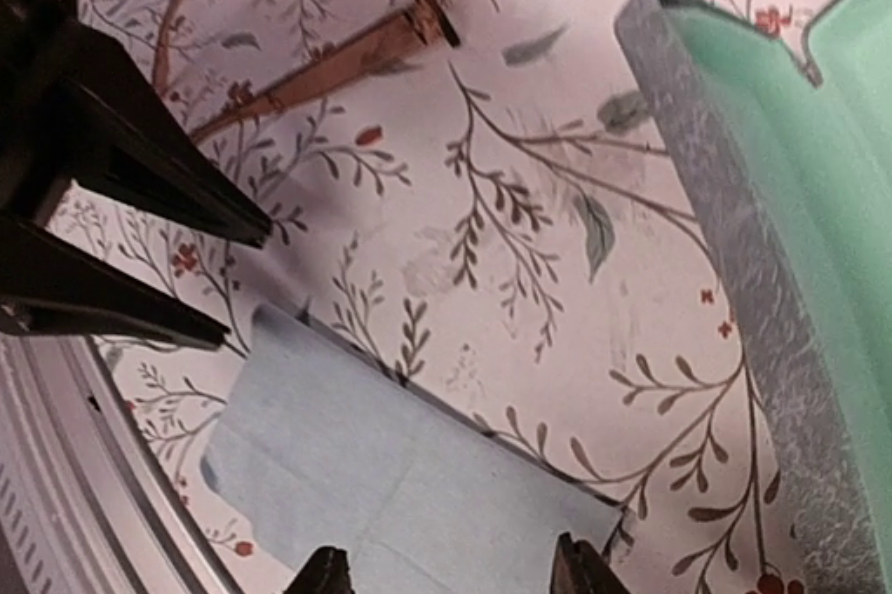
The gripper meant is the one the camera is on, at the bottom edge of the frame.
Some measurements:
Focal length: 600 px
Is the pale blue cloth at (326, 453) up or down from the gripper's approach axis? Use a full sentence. For pointing at the pale blue cloth at (326, 453), the required vertical shift in the tool frame is down.
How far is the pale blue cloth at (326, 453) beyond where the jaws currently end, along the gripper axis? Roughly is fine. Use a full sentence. The remaining forward travel before the fingers are even with the pale blue cloth at (326, 453) is 8 centimeters.
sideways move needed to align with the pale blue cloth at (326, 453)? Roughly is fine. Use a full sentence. The left/right gap between the gripper fingers and the pale blue cloth at (326, 453) measures 4 centimeters to the left.
